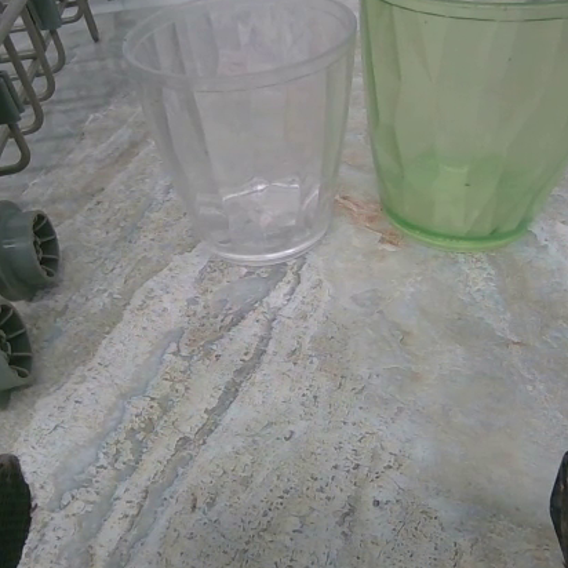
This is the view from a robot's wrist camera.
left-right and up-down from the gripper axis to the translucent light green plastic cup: 0.053 meters right / 0.067 meters up
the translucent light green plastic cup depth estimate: 0.140 meters
